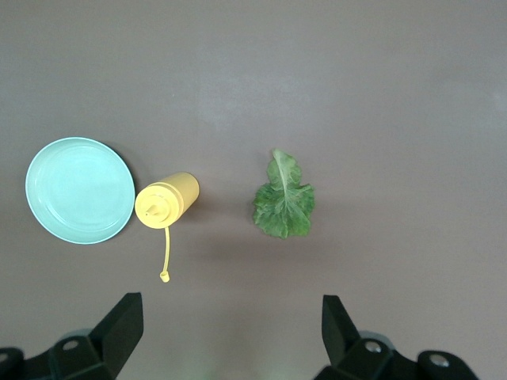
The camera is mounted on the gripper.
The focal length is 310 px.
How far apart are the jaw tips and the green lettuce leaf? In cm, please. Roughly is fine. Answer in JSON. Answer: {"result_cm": 41}
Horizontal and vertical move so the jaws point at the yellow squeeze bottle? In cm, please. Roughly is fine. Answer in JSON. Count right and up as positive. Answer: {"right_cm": -11, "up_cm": 2}
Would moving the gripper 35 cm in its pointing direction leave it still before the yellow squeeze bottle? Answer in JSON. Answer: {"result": false}
